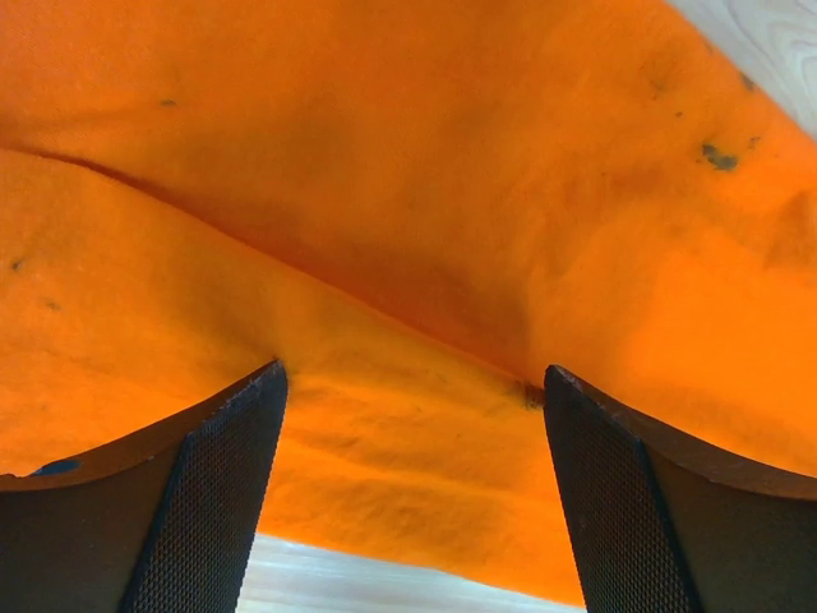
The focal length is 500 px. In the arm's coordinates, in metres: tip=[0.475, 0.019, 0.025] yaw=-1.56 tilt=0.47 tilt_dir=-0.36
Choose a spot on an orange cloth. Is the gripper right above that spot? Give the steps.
Orange cloth: pixel (421, 201)
Going straight down, the gripper lands at: (409, 367)
Offset right in the image ≈ 0.003 m
Offset up in the image ≈ 0.052 m
Image right, in the arm's axes = (cos(yaw), sin(yaw)) = (cos(-1.56), sin(-1.56)) = (0.011, -1.000)
Image up, in the arm's axes = (-sin(yaw), cos(yaw)) = (1.000, 0.011)
Move = offset right × image right + offset up × image up = 0.003 × (0.011, -1.000) + 0.052 × (1.000, 0.011) = (0.052, -0.002) m
Target = tip + move = (0.475, 0.019) + (0.052, -0.002) = (0.527, 0.017) m
Distance to move = √(0.052² + (-0.002)²) = 0.052 m
Lined up (within 0.02 m)? 0.052 ≥ 0.02, so no
